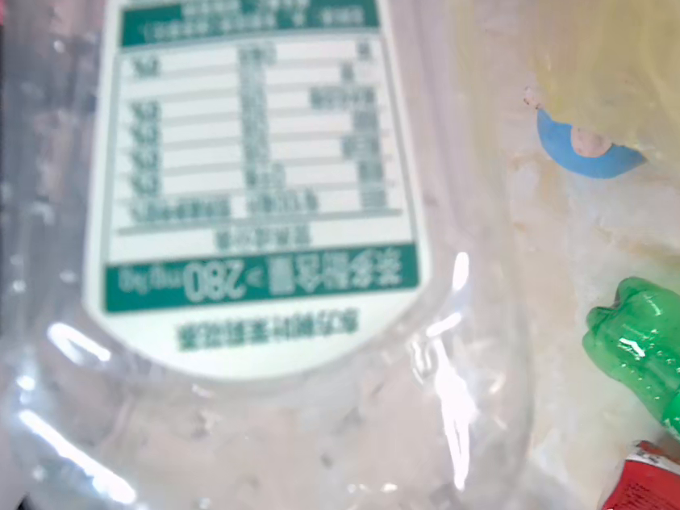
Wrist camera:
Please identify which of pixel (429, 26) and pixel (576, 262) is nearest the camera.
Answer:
Pixel (429, 26)
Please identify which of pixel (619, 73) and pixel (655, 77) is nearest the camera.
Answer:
Pixel (655, 77)
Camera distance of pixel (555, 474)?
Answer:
About 35.7cm
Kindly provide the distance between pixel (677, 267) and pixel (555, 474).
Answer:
About 15.8cm
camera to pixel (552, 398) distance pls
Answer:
About 37.8cm
